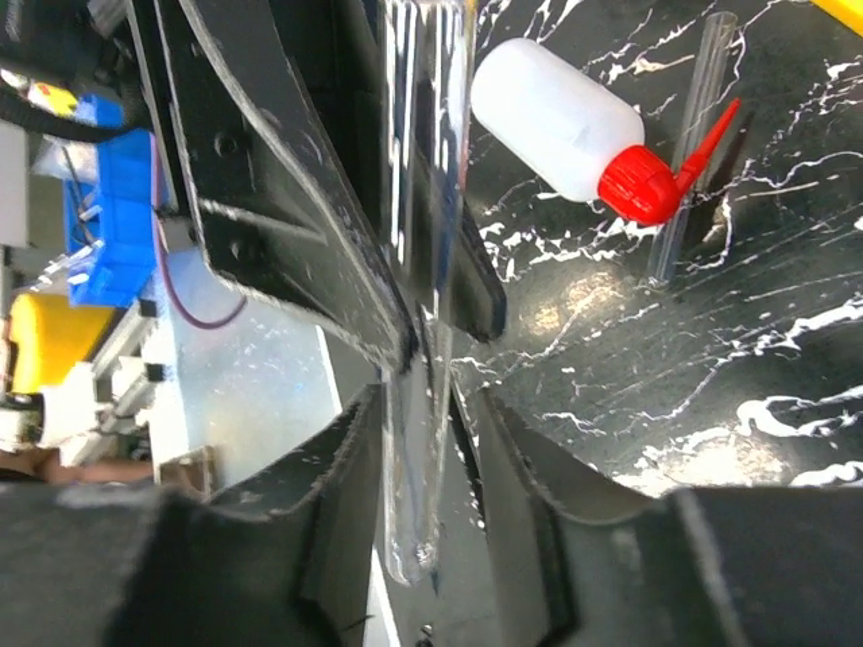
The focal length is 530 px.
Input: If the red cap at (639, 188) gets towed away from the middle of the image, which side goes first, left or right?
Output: right
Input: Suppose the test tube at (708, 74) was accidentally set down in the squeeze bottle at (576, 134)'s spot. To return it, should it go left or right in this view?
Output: right
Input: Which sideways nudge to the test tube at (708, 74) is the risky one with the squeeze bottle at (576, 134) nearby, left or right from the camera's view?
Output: left
